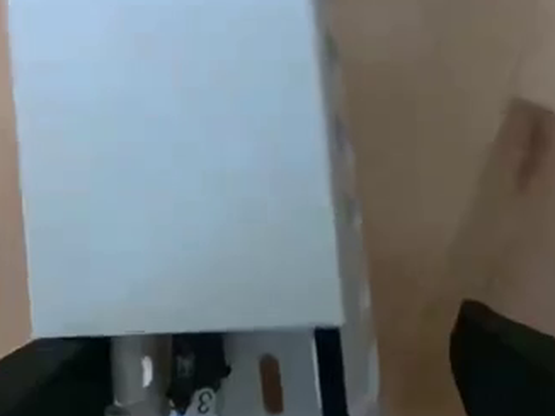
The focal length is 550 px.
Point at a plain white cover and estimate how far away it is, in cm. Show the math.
Position in the image: (167, 62)
Endpoints: (19, 136), (323, 112)
Size in the image = sqrt((323 - 19)^2 + (136 - 112)^2) = 305 px
True size ≈ 4.8 cm
Depth = focal length * true size / size in the image = 550 * 4.8 / 305 = 8.7 cm
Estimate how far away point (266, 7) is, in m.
0.084
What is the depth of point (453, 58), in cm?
13.0
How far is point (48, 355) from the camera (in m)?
0.082
